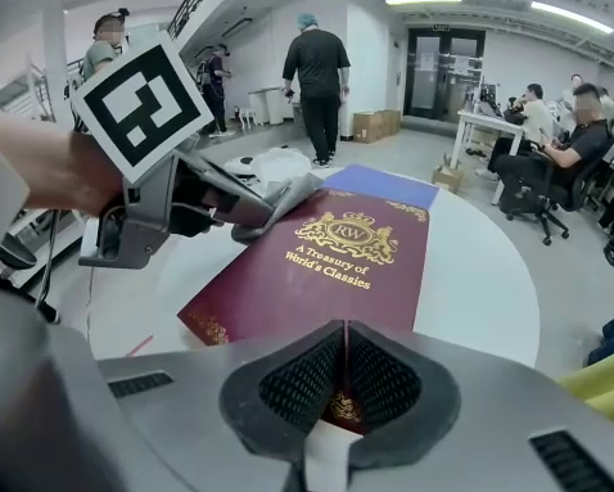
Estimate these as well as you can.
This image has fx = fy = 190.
How far apart are the book at pixel [317, 258] and the spot at [452, 278] in real space, point to point? In mm, please. No need to be exact. approx. 159 mm
Tell me how far into the scene the spot at [371, 197] sits, measured from the camera. In mm, please. No need to be exact. approx. 234 mm
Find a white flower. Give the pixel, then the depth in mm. I don't see the white flower anywhere in the frame.
